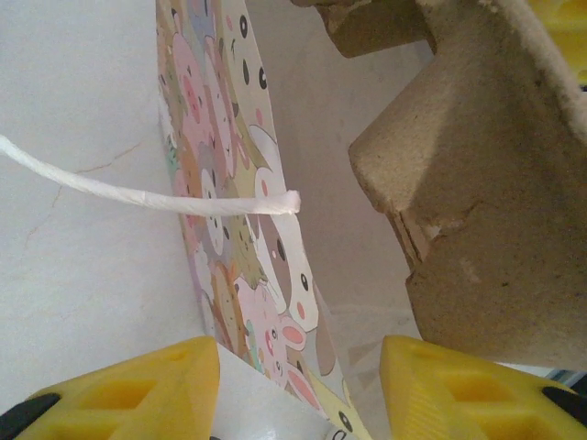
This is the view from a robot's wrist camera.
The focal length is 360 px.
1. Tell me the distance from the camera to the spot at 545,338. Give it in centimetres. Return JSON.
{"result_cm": 6.9}
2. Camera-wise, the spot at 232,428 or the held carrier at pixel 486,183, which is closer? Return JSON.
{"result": "held carrier at pixel 486,183"}
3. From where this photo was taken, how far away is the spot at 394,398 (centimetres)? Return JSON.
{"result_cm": 8.2}
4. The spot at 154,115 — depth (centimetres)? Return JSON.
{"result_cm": 34.9}
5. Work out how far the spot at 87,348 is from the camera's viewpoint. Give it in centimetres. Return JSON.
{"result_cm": 29.5}
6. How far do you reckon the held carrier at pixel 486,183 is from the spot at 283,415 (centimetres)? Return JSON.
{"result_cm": 33.0}
